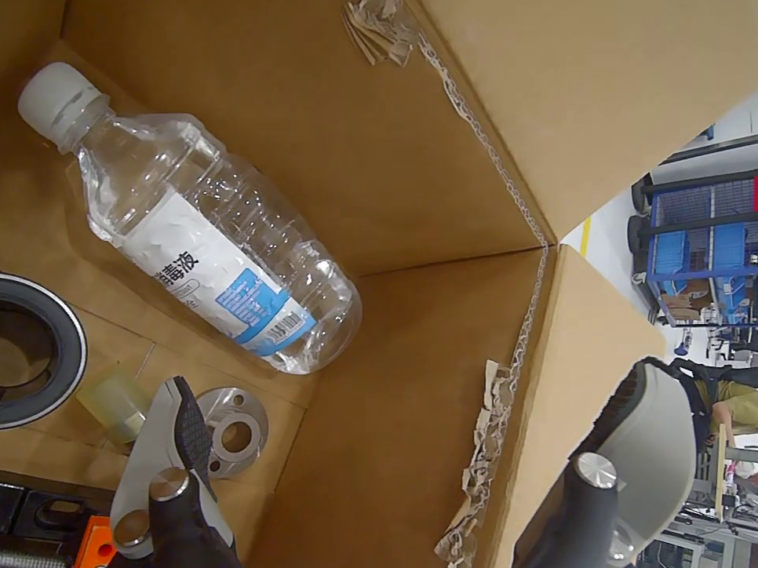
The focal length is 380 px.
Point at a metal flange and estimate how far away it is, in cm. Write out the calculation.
Location: (231, 430)
Edges: (230, 387), (243, 471)
Apparent span = √((243 − 230)² + (471 − 387)²) = 85 px
Actual span ≈ 5.3 cm
Distance from the camera = focal length × actual span / apparent span = 380 × 5.3 / 85 = 23.7 cm
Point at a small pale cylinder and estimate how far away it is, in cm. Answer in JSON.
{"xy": [117, 396], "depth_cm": 19.4}
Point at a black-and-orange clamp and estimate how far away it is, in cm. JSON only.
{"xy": [23, 537], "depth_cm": 16.8}
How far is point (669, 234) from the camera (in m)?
2.946
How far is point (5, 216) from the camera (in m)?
0.173
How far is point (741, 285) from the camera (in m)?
2.849
